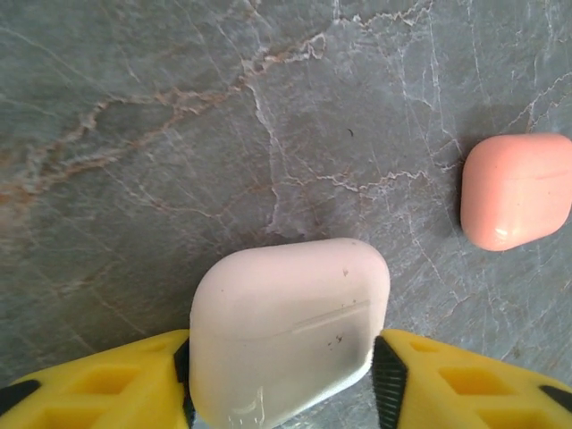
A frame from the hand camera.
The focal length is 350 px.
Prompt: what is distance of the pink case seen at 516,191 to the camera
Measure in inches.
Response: 5.0

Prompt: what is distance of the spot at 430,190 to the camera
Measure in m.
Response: 0.132

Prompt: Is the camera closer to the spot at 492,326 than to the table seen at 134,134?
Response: No

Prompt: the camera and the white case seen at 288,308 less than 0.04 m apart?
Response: No

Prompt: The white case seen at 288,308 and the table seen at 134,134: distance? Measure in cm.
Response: 5.1

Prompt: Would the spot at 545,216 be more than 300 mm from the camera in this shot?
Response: No

